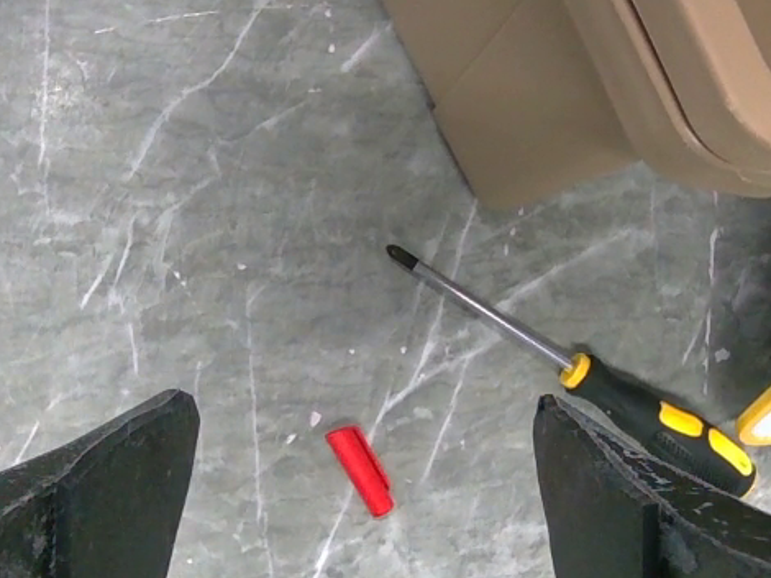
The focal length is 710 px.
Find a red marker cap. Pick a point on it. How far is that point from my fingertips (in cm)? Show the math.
Where the fingertips would meet: at (362, 409), depth ≈ 14.9 cm
Red marker cap: at (360, 472), depth ≈ 30.0 cm
Forward = object depth - fingertip depth = 30.0 - 14.9 = 15.1 cm
Right of the fingertips ≈ -0.7 cm
Down from the fingertips ≈ 4.4 cm
Straight-line distance = sqrt(forward^2 + right^2 + down^2) = sqrt(15.1^2 + (-0.7)^2 + 4.4^2) = 15.7 cm
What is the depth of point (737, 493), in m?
0.323
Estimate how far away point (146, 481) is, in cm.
11.9
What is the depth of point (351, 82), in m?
0.314
